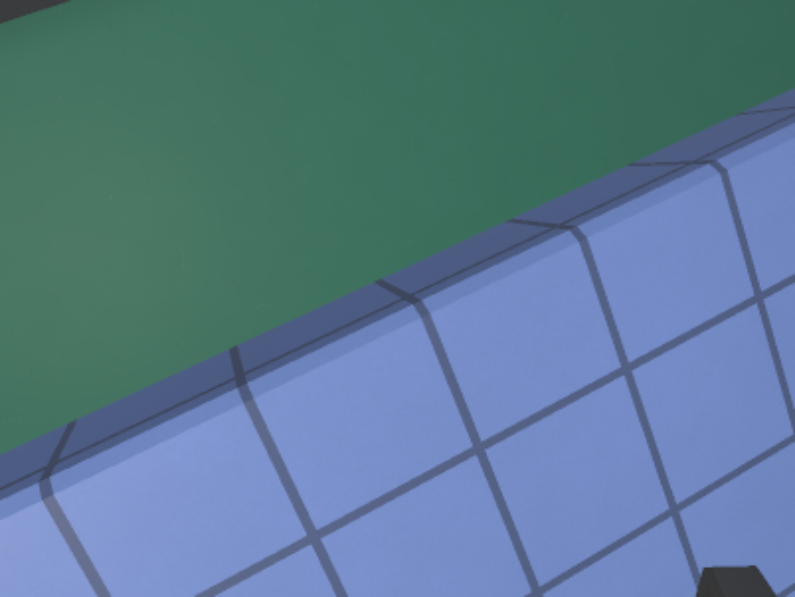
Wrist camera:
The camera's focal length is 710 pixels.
Prompt: How far forward of the tool tip is the spot at pixel (133, 463), along the tool axis (cm)? Just the number.
Response: 1.5

Prompt: What forward advance puts the fingertips level with the spot at pixel (574, 493) (cm)? Just the number.
Response: 2.9

Prompt: Which way should I jog the tool to line it up with the spot at pixel (133, 463), left or right?
Response: left

Prompt: I need to center on the spot at pixel (574, 493). Shift left or right?
Response: right

